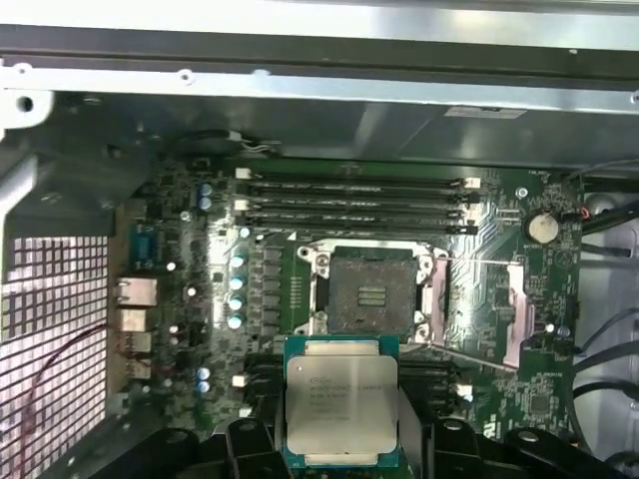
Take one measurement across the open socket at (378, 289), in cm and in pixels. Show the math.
True span ≈ 9.2 cm
Endpoints: (311, 287), (446, 293)
Apparent span = √((446 − 311)² + (293 − 287)²) = 135 px
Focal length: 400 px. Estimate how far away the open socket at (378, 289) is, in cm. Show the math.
Distance = focal length × true span ÷ apparent span = 400 × 9.2 ÷ 135 = 27.3 cm
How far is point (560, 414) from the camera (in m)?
0.28
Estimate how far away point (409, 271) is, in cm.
27.1
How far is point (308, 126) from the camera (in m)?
0.20
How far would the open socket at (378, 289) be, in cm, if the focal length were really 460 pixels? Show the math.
Distance = focal length × true span ÷ apparent span = 460 × 9.2 ÷ 135 = 31.3 cm
